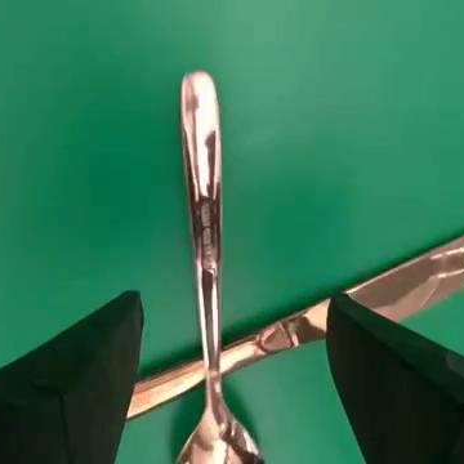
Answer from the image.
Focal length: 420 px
Question: To increase the distance from the copper handle at column 201, row 193, which vertical direction in the image should the gripper take? Return JSON.
Answer: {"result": "down"}

Question: Would the gripper's fingertips need to travel 2 inches or less in a straight line to reach the knife at column 450, row 263? Return JSON.
Answer: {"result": false}

Question: The copper handle at column 201, row 193 is fixed in place; which horizontal direction should the knife at column 450, row 263 be shifted to reach it? Return JSON.
Answer: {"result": "left"}

